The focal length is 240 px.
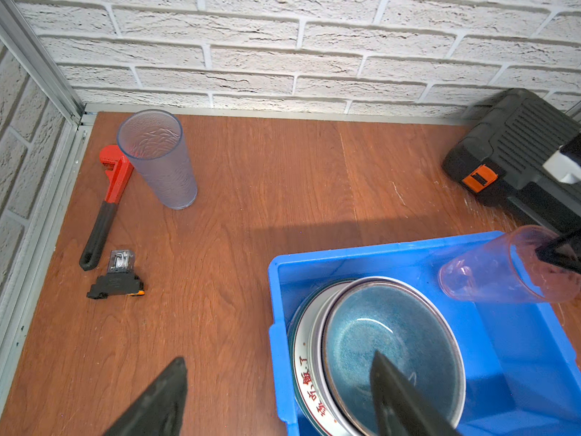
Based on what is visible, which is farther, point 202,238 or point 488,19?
point 488,19

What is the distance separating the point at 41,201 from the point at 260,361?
492mm

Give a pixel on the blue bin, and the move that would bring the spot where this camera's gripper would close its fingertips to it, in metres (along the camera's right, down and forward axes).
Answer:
[390,247], offset (0.142, -0.015, 0.253)

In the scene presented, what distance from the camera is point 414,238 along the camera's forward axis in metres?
0.474

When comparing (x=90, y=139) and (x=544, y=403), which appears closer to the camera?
(x=544, y=403)

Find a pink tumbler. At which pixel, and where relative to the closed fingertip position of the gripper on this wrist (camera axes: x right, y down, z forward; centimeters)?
[496,275], offset (26.0, 1.3, 22.2)

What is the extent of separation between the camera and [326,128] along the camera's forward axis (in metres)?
0.566

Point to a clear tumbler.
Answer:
[158, 162]

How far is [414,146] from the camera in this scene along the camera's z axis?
0.577 metres

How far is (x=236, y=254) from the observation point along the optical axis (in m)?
0.413

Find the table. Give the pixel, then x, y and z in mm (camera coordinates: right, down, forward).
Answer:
(258, 189), at (-64, -50, 474)

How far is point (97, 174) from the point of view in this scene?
442mm

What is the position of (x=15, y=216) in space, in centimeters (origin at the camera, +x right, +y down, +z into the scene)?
(-47.1, -0.4, 39.8)

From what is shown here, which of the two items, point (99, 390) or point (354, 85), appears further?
point (354, 85)

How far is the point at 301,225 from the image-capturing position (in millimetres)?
454

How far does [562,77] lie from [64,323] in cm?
106.7

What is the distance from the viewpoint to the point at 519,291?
0.982 feet

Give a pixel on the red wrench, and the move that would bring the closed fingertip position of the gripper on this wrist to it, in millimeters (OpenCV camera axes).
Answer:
[111, 189], offset (-310, -101, 326)

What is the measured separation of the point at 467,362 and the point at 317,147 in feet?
1.443

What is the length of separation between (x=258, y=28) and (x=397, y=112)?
380mm

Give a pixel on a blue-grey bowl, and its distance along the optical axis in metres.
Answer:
(390,347), 0.301 metres

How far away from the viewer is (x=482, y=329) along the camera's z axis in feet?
1.344

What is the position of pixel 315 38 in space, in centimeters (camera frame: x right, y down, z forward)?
(4.5, -31.3, 47.2)
